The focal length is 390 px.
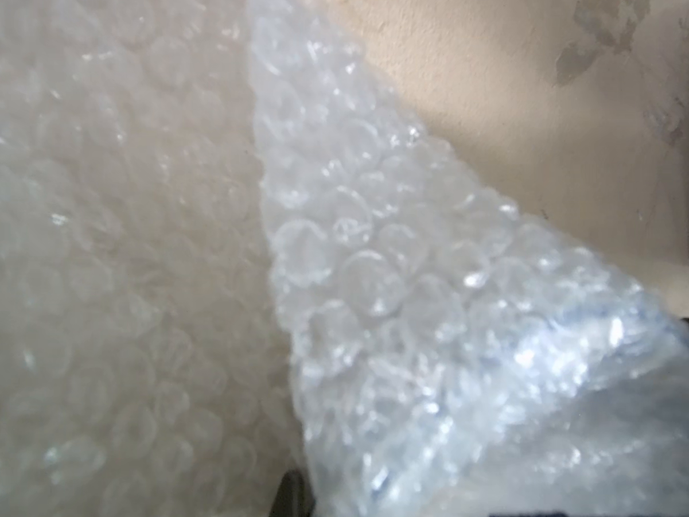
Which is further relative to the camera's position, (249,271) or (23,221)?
(249,271)

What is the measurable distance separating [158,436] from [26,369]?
0.096 feet

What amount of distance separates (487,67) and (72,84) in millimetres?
118

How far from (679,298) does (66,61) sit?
0.914 feet

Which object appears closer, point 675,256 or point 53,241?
point 53,241

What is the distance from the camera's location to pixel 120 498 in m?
0.083

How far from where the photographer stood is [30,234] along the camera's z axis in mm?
71

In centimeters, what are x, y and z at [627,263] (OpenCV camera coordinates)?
(13.1, 0.2, 18.4)

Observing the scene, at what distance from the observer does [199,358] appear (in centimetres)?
8.9

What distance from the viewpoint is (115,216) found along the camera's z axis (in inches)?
3.06

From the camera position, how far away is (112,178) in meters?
0.077

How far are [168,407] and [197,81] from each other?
69 mm

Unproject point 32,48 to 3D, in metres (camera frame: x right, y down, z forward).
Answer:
(-0.059, -0.037, 0.068)

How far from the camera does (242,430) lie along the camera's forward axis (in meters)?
0.095

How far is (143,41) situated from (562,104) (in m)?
0.146

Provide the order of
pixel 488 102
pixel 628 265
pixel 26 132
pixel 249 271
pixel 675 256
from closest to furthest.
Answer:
1. pixel 26 132
2. pixel 249 271
3. pixel 488 102
4. pixel 628 265
5. pixel 675 256

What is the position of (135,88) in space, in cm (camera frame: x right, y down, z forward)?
(-4.4, -3.3, 7.7)

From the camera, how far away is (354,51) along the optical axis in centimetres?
10.2

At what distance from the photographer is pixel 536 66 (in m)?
0.140

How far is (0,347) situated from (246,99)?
68mm

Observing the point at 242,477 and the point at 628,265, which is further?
the point at 628,265

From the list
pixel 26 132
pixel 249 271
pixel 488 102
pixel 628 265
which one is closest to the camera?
pixel 26 132

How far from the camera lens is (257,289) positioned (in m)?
0.093
